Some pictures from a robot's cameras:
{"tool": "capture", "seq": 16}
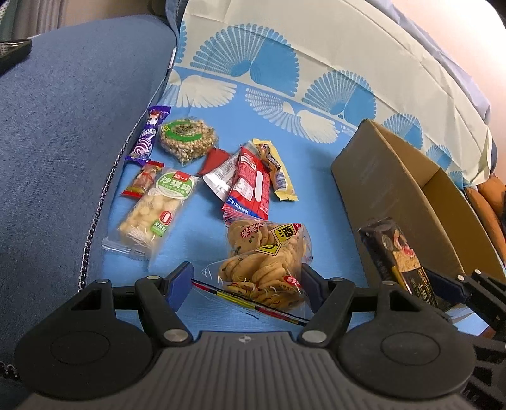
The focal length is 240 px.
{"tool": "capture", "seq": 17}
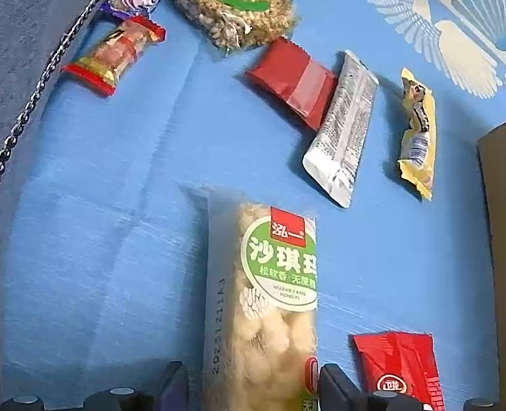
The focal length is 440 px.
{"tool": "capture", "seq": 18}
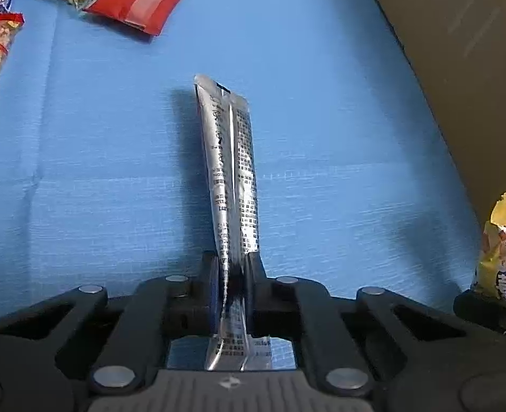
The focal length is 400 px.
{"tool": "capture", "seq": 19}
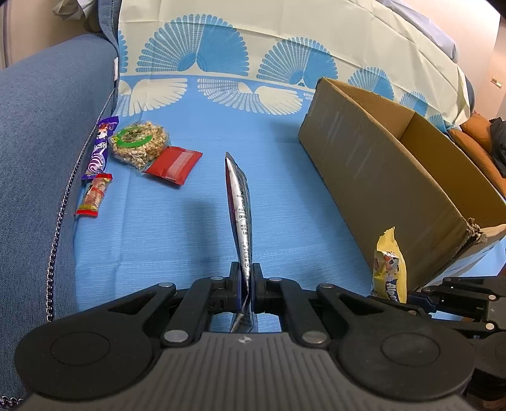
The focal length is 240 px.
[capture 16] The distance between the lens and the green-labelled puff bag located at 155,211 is 21.5 centimetres.
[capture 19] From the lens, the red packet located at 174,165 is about 29.1 centimetres away.
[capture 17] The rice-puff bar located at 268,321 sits 16.3 centimetres from the camera.
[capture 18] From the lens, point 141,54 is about 23.2 centimetres away.
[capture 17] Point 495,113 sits 51.0 centimetres from the camera.
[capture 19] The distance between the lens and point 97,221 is 22.7 centimetres.
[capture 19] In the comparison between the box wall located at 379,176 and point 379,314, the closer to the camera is point 379,314.
